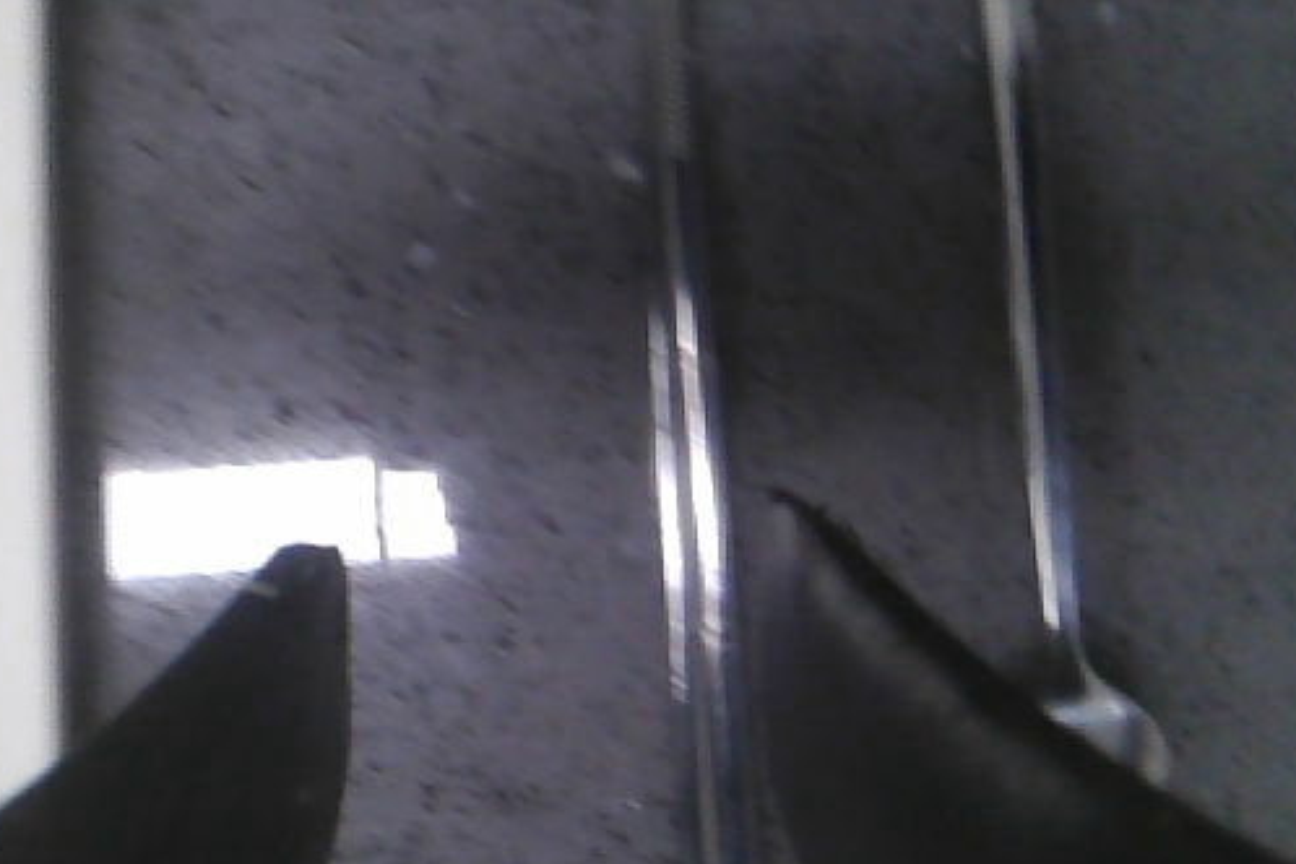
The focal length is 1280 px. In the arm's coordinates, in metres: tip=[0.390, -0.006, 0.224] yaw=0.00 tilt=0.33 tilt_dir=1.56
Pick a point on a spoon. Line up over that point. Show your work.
Spoon: pixel (1078, 698)
Where the gripper would land: (559, 447)
Offset right in the picture ≈ 0.091 m
Offset up in the picture ≈ -0.047 m
Picture right, in the arm's axes = (cos(yaw), sin(yaw)) = (cos(0.00), sin(0.00)) = (1.000, 0.000)
Picture up, in the arm's axes = (-sin(yaw), cos(yaw)) = (0.000, 1.000)
Move = offset right · picture right + offset up · picture up = 0.091 · (1.000, 0.000) + (-0.047) · (0.000, 1.000) = (0.091, -0.047) m
Goal = tip + move = (0.390, -0.006) + (0.091, -0.047) = (0.481, -0.053) m
Distance to move = √(0.091² + (-0.047)²) = 0.102 m
Lined up before the move (within 0.02 m)? 0.102 ≥ 0.02, so no
